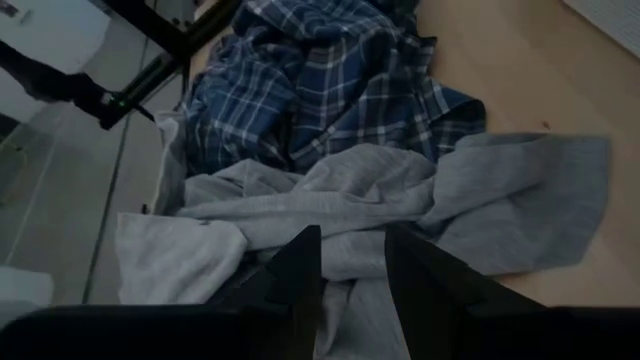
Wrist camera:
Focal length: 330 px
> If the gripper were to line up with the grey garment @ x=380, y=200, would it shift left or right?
right
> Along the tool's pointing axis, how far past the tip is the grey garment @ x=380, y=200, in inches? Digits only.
3.6
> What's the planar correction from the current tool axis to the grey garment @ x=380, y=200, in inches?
1.0 to the right, 1.1 down
